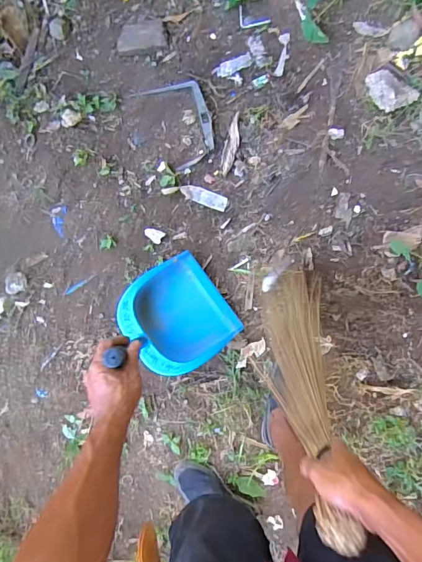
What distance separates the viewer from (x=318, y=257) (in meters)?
1.180

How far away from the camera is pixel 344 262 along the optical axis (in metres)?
1.179

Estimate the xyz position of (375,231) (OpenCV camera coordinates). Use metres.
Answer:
(0.472, -0.144, 1.172)

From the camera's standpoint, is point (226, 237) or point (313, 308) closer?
point (313, 308)

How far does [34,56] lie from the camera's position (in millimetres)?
1199

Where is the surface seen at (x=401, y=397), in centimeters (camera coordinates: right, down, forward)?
(53.8, 33.0, 114.8)

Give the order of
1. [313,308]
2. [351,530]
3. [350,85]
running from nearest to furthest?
[351,530] < [313,308] < [350,85]

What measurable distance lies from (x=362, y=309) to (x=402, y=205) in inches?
12.50

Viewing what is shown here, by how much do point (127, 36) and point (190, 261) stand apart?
0.682 metres

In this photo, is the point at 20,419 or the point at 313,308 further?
the point at 20,419

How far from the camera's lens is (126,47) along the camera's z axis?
119.6 centimetres

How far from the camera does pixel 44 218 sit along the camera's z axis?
120.2 centimetres

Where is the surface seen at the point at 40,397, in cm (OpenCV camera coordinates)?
(-49.7, 33.8, 118.5)

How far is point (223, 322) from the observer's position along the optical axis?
111.6 centimetres

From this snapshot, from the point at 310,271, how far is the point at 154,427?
64.2cm

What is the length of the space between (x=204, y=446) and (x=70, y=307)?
56.7cm

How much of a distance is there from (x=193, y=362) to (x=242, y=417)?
24.5 centimetres

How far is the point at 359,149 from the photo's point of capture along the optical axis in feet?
3.776

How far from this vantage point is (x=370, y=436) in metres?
1.151

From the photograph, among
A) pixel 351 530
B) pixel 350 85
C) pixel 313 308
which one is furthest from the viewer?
pixel 350 85

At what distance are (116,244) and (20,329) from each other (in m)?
0.376

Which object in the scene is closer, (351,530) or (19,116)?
(351,530)

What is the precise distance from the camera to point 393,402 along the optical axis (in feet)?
3.777
